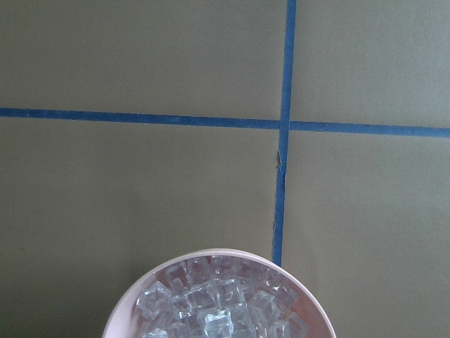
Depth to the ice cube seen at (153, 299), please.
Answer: Roughly 30.6 centimetres from the viewpoint.
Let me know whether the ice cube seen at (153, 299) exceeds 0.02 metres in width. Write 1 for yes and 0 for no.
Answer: 1
